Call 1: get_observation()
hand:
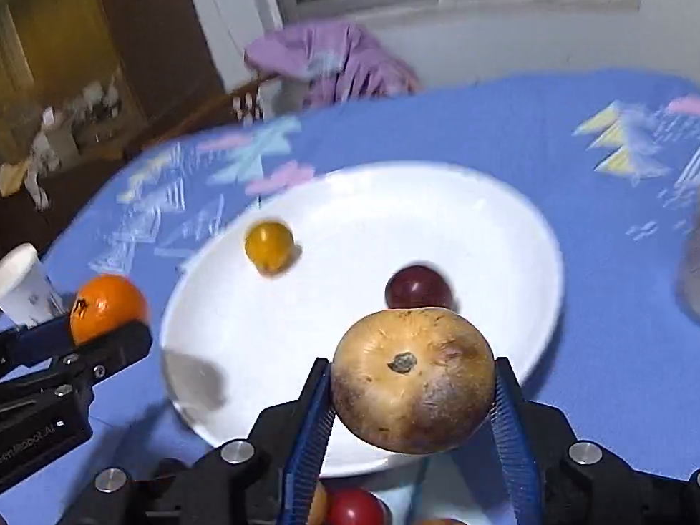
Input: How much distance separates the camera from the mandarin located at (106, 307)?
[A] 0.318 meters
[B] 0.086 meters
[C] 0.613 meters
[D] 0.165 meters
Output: D
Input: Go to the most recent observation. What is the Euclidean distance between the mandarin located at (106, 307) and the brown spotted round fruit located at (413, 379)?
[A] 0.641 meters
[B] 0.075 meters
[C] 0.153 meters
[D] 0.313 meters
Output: C
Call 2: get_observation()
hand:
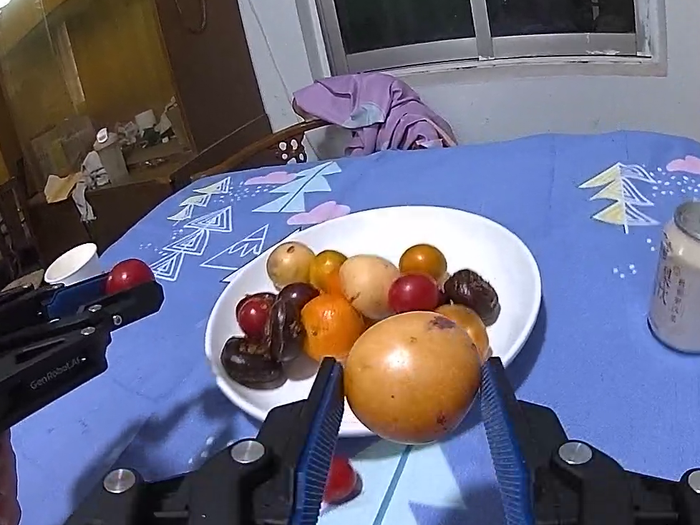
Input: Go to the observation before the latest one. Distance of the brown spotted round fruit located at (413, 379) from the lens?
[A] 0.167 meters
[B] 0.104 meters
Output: B
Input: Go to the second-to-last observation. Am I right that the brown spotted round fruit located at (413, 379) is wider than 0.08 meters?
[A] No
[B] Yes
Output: A
